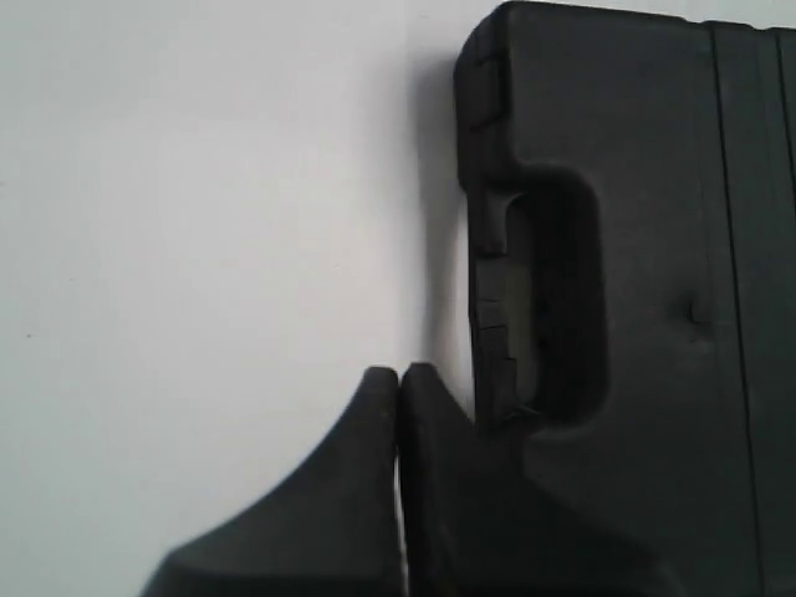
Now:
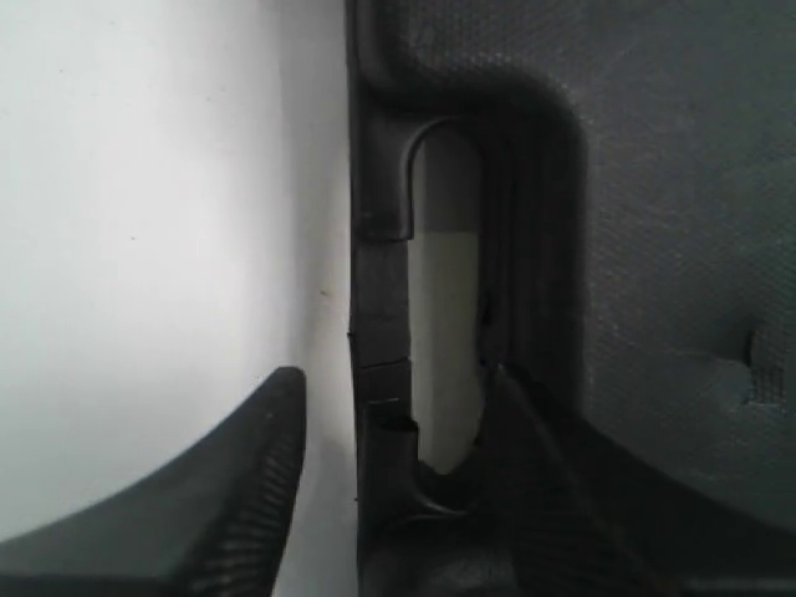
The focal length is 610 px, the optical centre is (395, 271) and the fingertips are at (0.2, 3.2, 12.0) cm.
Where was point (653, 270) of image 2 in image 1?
[638, 267]
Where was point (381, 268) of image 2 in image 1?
[489, 272]
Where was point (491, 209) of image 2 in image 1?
[545, 244]
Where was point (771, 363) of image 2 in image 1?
[704, 319]
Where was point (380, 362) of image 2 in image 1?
[491, 326]
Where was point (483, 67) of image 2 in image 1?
[550, 166]
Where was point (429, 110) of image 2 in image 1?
[516, 188]
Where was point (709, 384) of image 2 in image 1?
[673, 333]
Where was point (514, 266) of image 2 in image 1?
[562, 272]
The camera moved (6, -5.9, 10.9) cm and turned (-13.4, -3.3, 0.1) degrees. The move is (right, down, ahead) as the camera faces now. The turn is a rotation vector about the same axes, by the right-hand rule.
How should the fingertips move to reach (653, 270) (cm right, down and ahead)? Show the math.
Same point in image 1: (638, 267)
Lens distortion: small
Corrected for the turn = (638, 267) rotated by (13.4, 3.3, -0.1) degrees = (688, 119)
Shift in y = 119 - 270 = -151 px
Pixels from centre = 119 - 271 = -152 px
Depth = (focal length * move down - pixels from centre * move ahead) / shift = (610 * (-5.9) - (-152) * 10.9) / (-151) = (-3599 - (-1656.8)) / (-151) = -1942.2 / (-151) = 12.9 cm
Right of the camera = (x - centre x) * depth / focal length = (653 - 395) * 12.9 / 610 = 5.5 cm
Down from the camera = (y - centre y) * depth / focal length = (270 - 271) * 12.9 / 610 = 0.0 cm
From the fingertips = (right, down, depth) - fingertips = (5.5, 0.0, 12.9) - (0.2, 3.2, 12.0) = (5.3, -3.2, 0.9) cm
Would closing now pinch that exact spot? no
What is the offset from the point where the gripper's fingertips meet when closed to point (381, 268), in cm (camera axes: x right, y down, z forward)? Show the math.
Same point in image 1: (489, 272)
Lens distortion: small
Corrected for the turn = (489, 272) rotated by (13.4, 3.3, -0.1) degrees = (529, 126)
Shift in x = 529 - 381 = 148 px
Pixels from centre = 529 - 395 = 134 px
Depth = (focal length * move right - pixels from centre * move ahead) / shift = (610 * 6 - 134 * 10.9) / 148 = (3660 - 1460.6) / 148 = 2199.4 / 148 = 14.9 cm
Right of the camera = (x - centre x) * depth / focal length = (381 - 395) * 14.9 / 610 = -0.3 cm
Down from the camera = (y - centre y) * depth / focal length = (268 - 271) * 14.9 / 610 = -0.1 cm
From the fingertips = (right, down, depth) - fingertips = (-0.3, -0.1, 14.9) - (0.2, 3.2, 12.0) = (-0.5, -3.3, 2.9) cm
Would closing now pinch that exact spot? no
